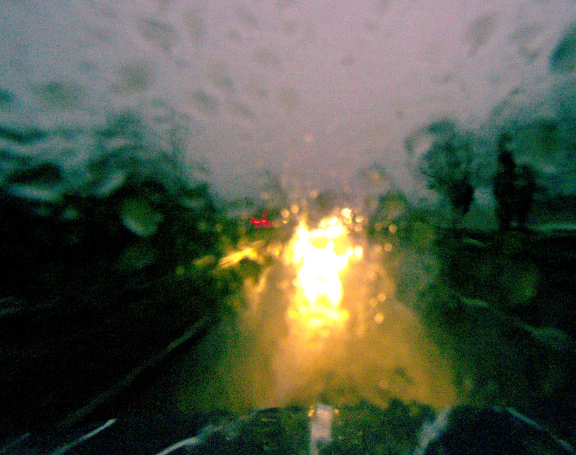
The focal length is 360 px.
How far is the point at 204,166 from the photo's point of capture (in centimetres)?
4265

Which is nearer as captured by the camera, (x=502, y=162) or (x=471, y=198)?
(x=502, y=162)

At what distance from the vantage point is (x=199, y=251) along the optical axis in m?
24.8

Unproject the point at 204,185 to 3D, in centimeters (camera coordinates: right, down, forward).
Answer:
(-1094, -565, 4995)

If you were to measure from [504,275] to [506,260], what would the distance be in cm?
61

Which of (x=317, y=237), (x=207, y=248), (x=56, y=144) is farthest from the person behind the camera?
(x=56, y=144)

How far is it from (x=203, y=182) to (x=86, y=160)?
14435 mm

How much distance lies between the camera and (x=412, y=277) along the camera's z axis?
983cm

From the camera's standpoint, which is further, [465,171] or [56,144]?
[465,171]

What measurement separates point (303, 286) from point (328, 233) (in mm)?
12759

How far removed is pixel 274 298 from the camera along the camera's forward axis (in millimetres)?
8312

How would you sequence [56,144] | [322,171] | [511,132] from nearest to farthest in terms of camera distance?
[56,144] → [511,132] → [322,171]

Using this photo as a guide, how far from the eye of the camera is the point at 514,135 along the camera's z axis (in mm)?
33097

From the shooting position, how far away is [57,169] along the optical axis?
1021 inches

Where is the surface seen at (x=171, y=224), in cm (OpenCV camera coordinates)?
(-790, -19, 2601)

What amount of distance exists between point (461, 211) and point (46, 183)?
37623mm

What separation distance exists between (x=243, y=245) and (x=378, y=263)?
59.6ft

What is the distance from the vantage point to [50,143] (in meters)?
27.8

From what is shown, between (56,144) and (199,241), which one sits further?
(56,144)

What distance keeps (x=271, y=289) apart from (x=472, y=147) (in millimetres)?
36349

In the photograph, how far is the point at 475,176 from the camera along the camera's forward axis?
36.6m

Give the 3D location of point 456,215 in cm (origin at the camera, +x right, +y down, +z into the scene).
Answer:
(1889, -127, 3835)

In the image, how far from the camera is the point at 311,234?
2191 centimetres
